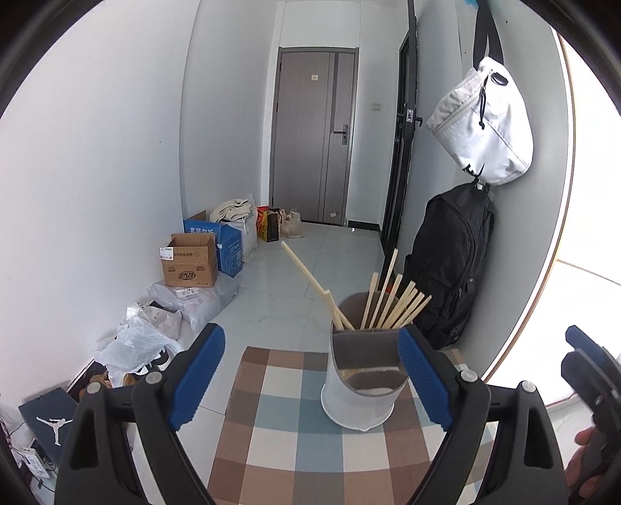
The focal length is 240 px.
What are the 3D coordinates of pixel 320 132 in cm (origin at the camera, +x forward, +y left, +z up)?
(217.3, -10.9, 135.3)

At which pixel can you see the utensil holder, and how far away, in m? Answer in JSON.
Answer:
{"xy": [362, 382], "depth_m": 0.261}

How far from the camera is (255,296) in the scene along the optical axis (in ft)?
4.22

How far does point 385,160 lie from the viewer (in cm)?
216.7

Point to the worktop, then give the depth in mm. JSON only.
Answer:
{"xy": [271, 439], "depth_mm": 261}

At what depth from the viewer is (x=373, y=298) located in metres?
0.30

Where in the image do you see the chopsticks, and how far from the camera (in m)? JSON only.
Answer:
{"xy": [392, 307], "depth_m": 0.301}

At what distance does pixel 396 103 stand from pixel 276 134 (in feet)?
4.25

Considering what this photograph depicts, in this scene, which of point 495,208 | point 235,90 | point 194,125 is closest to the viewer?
point 495,208

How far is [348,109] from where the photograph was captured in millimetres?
2011

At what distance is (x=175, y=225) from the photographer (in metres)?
1.14

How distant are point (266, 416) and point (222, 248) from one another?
1.10m

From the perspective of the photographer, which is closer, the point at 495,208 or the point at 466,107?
the point at 466,107

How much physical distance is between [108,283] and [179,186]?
2.132ft

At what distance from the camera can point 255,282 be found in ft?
4.63

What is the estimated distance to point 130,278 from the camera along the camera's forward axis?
2.809 ft

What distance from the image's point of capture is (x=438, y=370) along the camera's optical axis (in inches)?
2.71

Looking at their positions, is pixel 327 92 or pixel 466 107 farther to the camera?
pixel 327 92

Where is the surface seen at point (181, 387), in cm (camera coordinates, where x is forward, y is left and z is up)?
(6.4, 4.3, -4.1)

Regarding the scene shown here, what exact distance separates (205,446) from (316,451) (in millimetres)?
527
